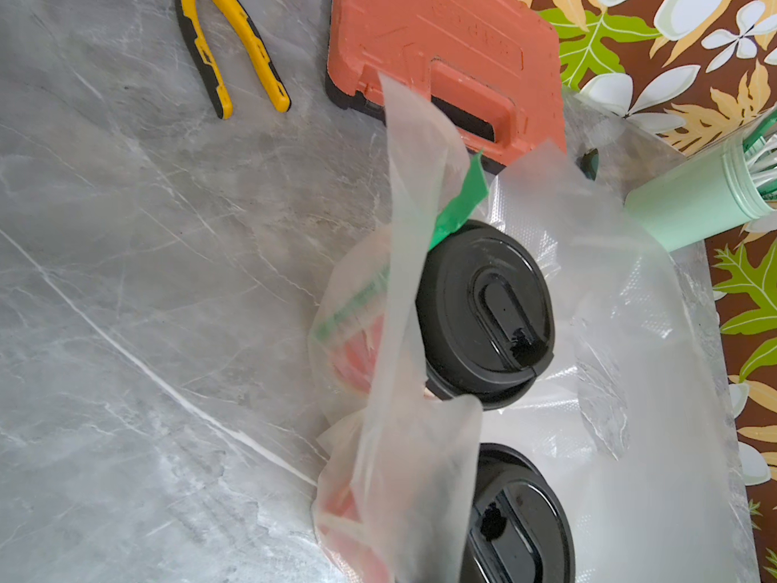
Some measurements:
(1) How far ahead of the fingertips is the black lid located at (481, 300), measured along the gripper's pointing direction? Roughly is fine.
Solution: Projected onto the approach axis, the distance from the fingertips to the black lid located at (481, 300) comes to 10 centimeters.
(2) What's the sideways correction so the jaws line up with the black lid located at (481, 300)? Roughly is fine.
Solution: The lateral move that lines the hand up with the black lid located at (481, 300) is 2 centimeters to the right.
